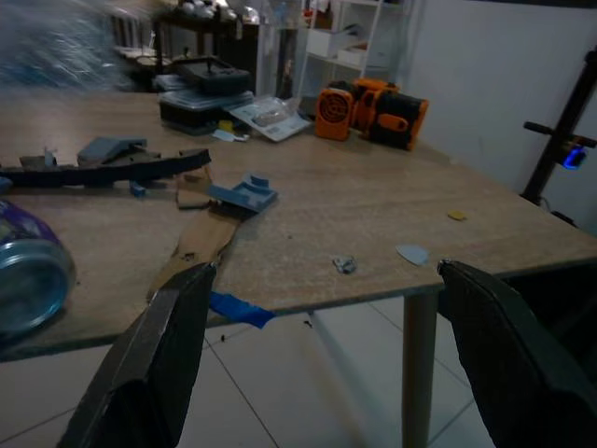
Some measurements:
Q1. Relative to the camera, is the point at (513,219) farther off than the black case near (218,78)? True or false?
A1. False.

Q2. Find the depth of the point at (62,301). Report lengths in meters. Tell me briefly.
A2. The point at (62,301) appears at a camera distance of 0.25 m.

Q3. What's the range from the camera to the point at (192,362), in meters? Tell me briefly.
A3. The estimated depth of the point at (192,362) from the camera is 0.09 m.

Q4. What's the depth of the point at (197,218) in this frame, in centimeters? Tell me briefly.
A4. The distance from the camera to the point at (197,218) is 37 cm.

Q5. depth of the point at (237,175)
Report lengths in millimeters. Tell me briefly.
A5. The camera sees the point at (237,175) at a depth of 483 mm.

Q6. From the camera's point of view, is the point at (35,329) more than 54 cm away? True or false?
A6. False.

